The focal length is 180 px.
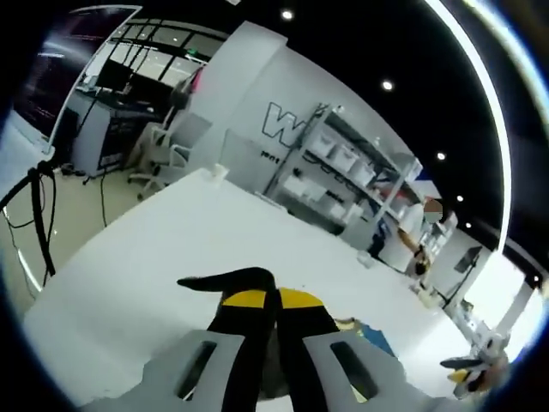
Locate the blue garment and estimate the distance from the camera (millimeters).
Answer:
(377,339), 363 millimeters

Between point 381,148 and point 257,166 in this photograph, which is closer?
point 257,166

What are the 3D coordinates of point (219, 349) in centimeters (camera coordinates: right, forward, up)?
(-2.0, 4.6, -4.9)

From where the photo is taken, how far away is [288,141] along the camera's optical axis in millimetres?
2483

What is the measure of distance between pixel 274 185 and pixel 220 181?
169.1 cm

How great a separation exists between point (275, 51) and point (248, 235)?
8.123 ft

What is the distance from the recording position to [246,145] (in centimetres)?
115.3

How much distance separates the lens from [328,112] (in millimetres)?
1810

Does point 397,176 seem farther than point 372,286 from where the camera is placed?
Yes

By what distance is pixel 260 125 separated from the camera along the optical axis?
7.710 ft

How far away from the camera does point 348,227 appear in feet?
7.39

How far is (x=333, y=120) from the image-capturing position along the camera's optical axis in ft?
6.85

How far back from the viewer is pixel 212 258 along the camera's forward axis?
37.3 cm

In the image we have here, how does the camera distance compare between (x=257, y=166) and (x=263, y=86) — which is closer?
(x=257, y=166)

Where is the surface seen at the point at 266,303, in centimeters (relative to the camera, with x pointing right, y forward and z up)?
(-0.6, 8.2, -4.9)

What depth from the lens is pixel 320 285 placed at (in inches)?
20.55

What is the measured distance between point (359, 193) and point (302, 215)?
1106mm

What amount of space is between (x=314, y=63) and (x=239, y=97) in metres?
1.30
